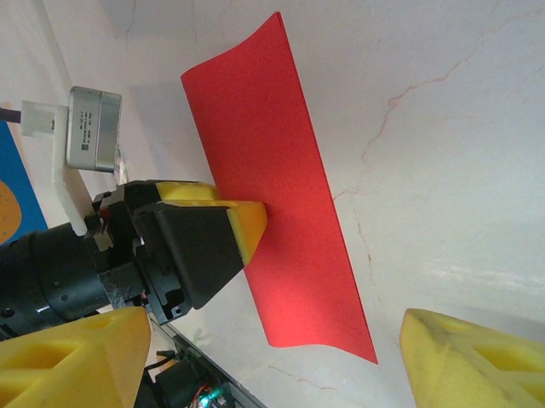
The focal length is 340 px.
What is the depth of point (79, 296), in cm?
18.3
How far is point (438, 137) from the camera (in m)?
0.121
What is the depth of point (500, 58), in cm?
9.9
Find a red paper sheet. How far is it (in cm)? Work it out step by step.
Position in the image: (244, 93)
Endpoints: (231, 49), (316, 343)
Apparent size = √((316 − 231)² + (343 − 49)²) = 306 px
True size ≈ 20.2 cm
Depth = focal length × true size / apparent size = 340 × 20.2 / 306 = 22.4 cm
